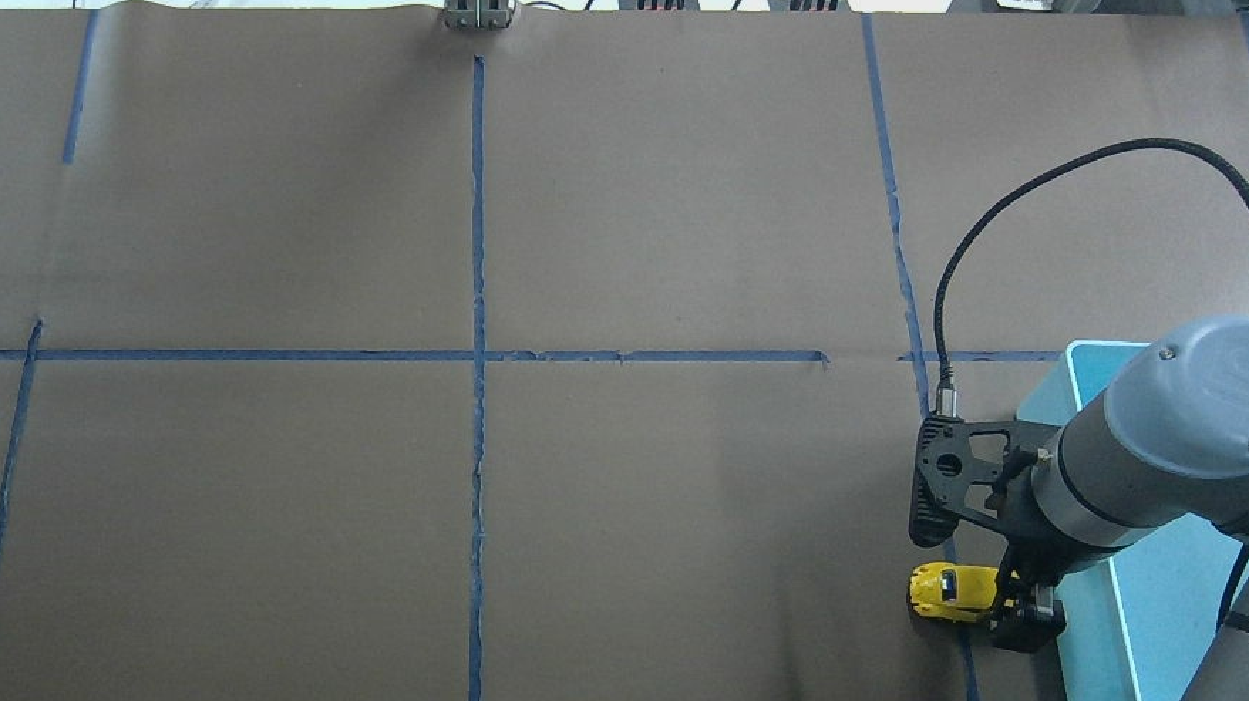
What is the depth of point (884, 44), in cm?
102.8
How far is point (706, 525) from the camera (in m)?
0.846
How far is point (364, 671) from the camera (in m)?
0.797
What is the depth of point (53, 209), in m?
0.946
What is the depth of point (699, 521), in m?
0.848
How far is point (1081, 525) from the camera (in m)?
0.563
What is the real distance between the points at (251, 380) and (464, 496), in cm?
22.2
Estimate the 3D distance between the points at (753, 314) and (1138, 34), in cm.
54.2
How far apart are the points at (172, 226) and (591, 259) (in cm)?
39.6
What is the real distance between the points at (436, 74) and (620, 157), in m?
0.212
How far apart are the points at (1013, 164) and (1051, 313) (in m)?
0.168
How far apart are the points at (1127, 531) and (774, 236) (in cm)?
47.7
